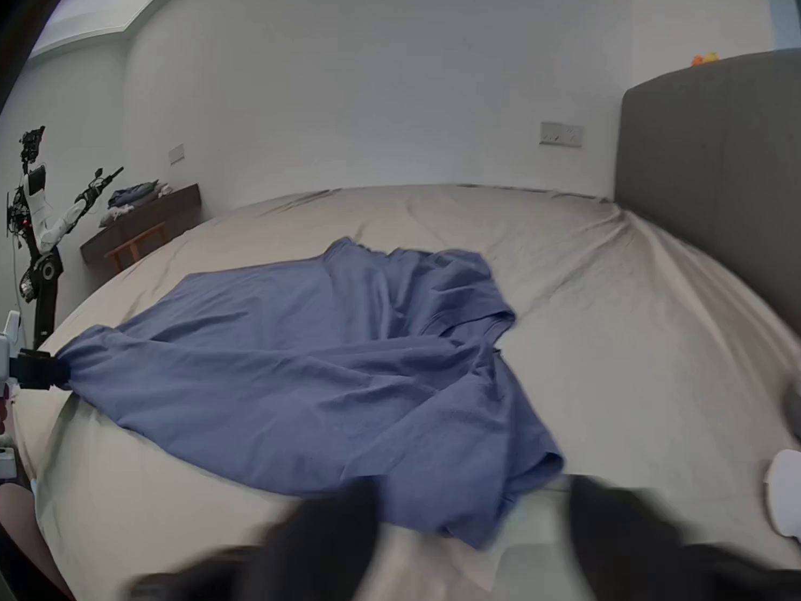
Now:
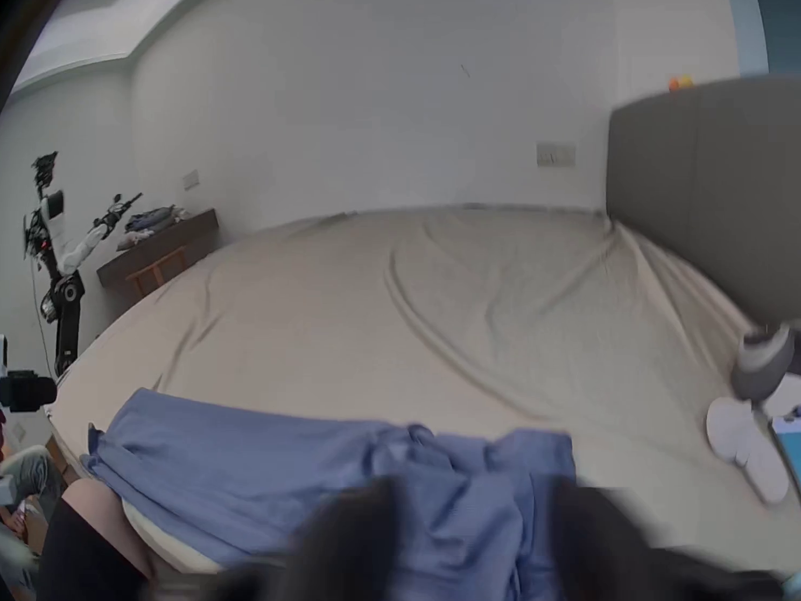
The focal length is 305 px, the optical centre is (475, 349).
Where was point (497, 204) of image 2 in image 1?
[493, 185]
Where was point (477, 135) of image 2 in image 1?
[475, 109]
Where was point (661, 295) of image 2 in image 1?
[688, 292]
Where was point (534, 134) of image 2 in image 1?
[538, 111]
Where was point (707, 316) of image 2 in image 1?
[742, 322]
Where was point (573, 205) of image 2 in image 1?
[578, 192]
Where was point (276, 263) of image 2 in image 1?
[241, 239]
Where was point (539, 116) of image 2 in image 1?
[544, 93]
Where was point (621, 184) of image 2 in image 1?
[632, 170]
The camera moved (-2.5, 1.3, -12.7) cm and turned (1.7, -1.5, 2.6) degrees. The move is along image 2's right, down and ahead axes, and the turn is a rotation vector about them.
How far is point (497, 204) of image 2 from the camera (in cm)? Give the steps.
In image 1: (493, 185)
Lens distortion: too large to triangulate
Depth ≈ 131.0 cm
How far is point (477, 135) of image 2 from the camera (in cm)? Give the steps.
In image 1: (475, 109)
Lens distortion: too large to triangulate
Depth ≈ 112.8 cm
